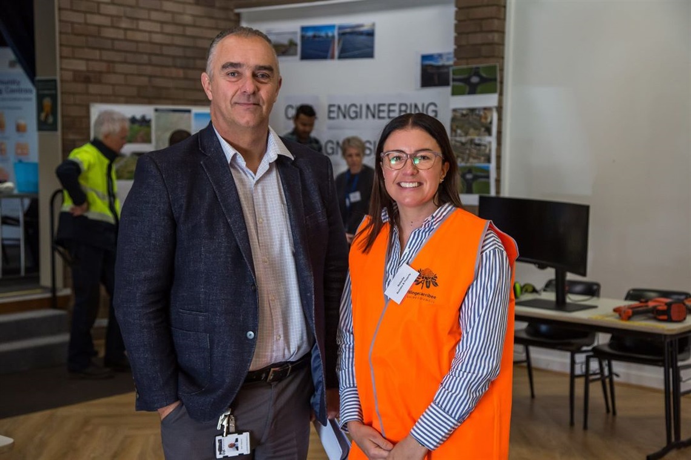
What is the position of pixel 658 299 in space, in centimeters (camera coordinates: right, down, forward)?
(170, 38, 443)

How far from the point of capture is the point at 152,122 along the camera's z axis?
681 cm

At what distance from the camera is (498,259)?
187 cm

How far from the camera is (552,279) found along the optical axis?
211 inches

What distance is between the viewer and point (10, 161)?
8.04 meters

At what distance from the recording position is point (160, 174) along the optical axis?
6.17ft

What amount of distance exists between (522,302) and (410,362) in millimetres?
2983

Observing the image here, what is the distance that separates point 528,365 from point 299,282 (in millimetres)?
3678

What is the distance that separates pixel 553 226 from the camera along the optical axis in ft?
15.2

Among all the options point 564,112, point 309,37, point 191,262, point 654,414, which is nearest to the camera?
point 191,262

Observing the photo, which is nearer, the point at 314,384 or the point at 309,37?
the point at 314,384

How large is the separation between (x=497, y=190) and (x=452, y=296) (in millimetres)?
4470

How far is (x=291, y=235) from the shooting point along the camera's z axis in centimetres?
203

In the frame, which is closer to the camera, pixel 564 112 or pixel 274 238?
pixel 274 238

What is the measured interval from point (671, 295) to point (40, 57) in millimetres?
5140

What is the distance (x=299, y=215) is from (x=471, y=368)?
22.4 inches

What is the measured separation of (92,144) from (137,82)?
1.64m

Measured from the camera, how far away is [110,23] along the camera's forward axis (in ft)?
22.7

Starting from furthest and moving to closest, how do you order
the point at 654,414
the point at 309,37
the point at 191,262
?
the point at 309,37, the point at 654,414, the point at 191,262

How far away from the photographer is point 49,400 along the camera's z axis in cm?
518

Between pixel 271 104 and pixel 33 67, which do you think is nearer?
pixel 271 104

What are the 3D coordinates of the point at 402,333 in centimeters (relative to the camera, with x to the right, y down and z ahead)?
(13, 24, 189)

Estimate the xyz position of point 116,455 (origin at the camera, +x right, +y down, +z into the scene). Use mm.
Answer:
(-1183, 1164, 4207)
